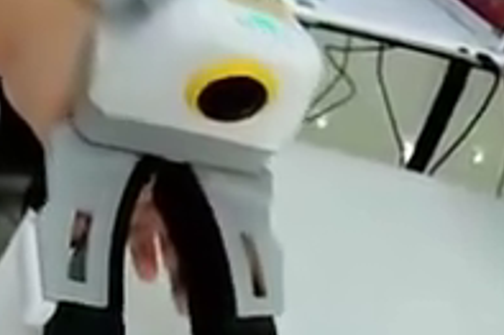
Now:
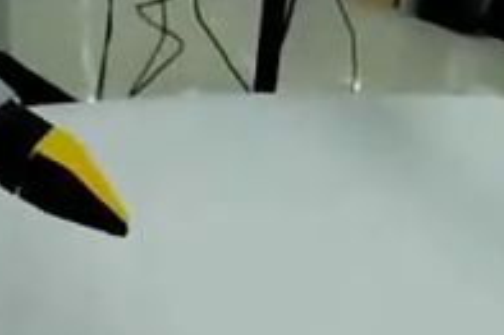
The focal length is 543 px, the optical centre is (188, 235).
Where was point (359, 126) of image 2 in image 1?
[500, 236]
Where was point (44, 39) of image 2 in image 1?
hidden
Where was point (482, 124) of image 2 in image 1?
out of view
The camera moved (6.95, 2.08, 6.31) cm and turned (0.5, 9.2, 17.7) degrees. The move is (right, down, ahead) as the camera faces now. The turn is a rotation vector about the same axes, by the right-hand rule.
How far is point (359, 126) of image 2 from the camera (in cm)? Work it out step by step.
Match in image 1: (500, 236)
Lens distortion: too large to triangulate
Depth ≈ 49.0 cm
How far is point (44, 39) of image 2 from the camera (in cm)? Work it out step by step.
Match in image 1: hidden, so can't triangulate
Depth ≈ 298.5 cm
